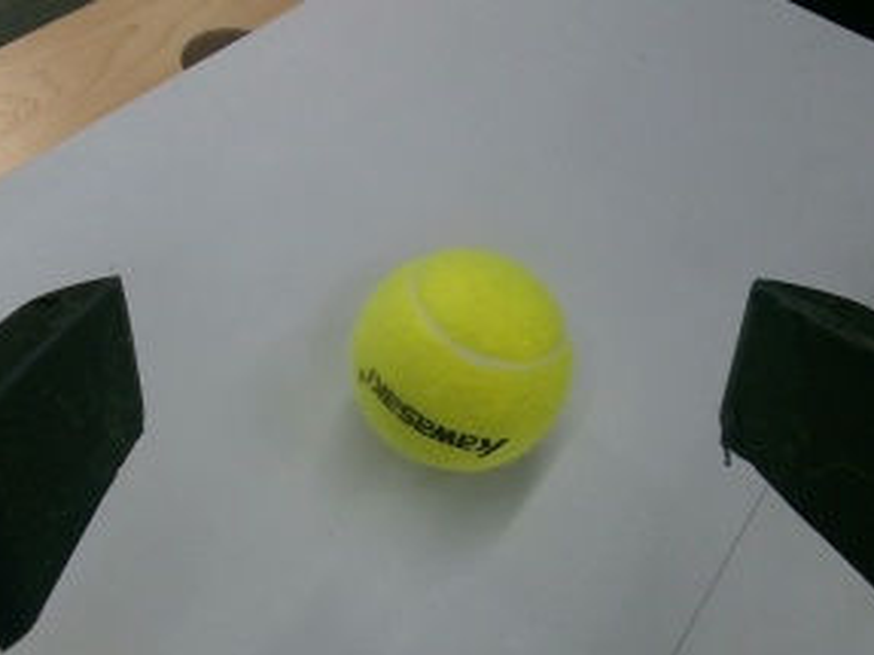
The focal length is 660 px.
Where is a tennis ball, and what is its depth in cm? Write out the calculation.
Position in the image: (464, 351)
Endpoints: (461, 251), (461, 470)
Apparent span = 470 - 251 = 219 px
Physical span ~ 6.2 cm
Depth = focal length * physical span / apparent span = 660 * 6.2 / 219 = 18.7 cm
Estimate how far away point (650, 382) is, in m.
0.245
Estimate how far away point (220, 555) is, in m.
0.199
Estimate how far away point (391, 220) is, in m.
0.273
